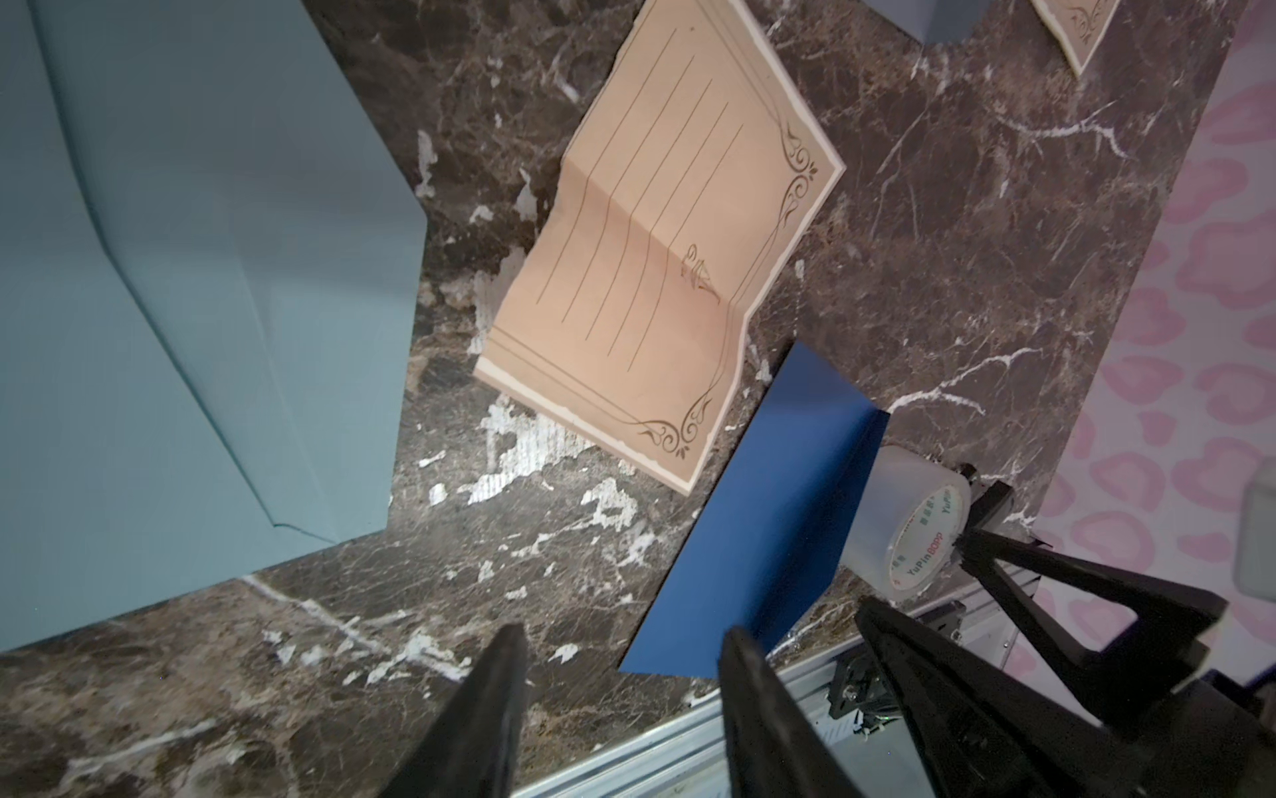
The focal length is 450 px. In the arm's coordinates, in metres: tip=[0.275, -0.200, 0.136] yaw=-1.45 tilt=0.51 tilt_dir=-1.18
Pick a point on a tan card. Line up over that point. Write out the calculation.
Tan card: at (1078, 28)
Going straight down, the gripper lands at: (491, 435)
Offset right in the picture ≈ 0.387 m
Offset up in the picture ≈ 0.192 m
Picture right, in the arm's axes = (cos(yaw), sin(yaw)) = (cos(-1.45), sin(-1.45)) = (0.121, -0.993)
Picture up, in the arm's axes = (-sin(yaw), cos(yaw)) = (0.993, 0.121)
Move = offset right × picture right + offset up × picture up = 0.387 × (0.121, -0.993) + 0.192 × (0.993, 0.121) = (0.237, -0.361) m
Target = tip + move = (0.275, -0.200) + (0.237, -0.361) = (0.512, -0.561) m
Length of the move = √(0.237² + (-0.361)²) = 0.432 m
Lined up before moving (within 0.02 m)? 0.432 ≥ 0.02, so no
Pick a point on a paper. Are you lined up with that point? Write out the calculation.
Paper: at (702, 164)
Going straight down, the gripper lands at: (491, 435)
Offset right in the picture ≈ 0.104 m
Offset up in the picture ≈ 0.106 m
Picture right, in the arm's axes = (cos(yaw), sin(yaw)) = (cos(-1.45), sin(-1.45)) = (0.121, -0.993)
Picture up, in the arm's axes = (-sin(yaw), cos(yaw)) = (0.993, 0.121)
Move = offset right × picture right + offset up × picture up = 0.104 × (0.121, -0.993) + 0.106 × (0.993, 0.121) = (0.118, -0.090) m
Target = tip + move = (0.275, -0.200) + (0.118, -0.090) = (0.393, -0.290) m
Length of the move = √(0.118² + (-0.090)²) = 0.148 m
Lined up (within 0.02 m)? 0.148 ≥ 0.02, so no
